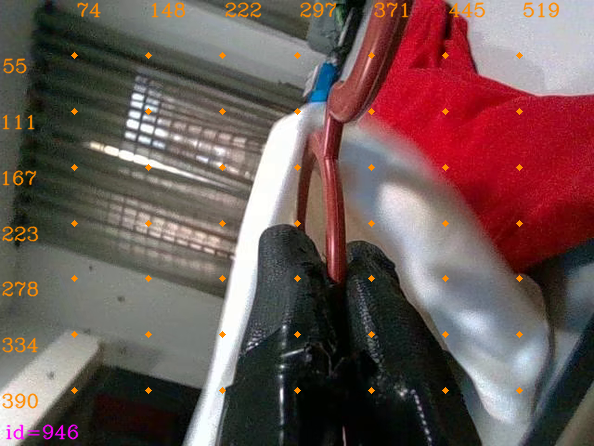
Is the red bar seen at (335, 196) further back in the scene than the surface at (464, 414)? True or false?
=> true
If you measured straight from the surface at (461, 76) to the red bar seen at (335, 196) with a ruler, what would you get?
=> around 9.8 in
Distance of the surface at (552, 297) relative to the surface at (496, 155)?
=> around 3.1 in
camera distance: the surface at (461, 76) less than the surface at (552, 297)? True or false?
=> false
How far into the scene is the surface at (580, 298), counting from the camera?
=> around 6.3 in
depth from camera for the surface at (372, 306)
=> around 2.7 in
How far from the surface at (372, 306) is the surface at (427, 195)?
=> around 3.1 in
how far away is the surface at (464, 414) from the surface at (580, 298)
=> around 5.5 in
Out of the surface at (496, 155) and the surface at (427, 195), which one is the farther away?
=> the surface at (496, 155)
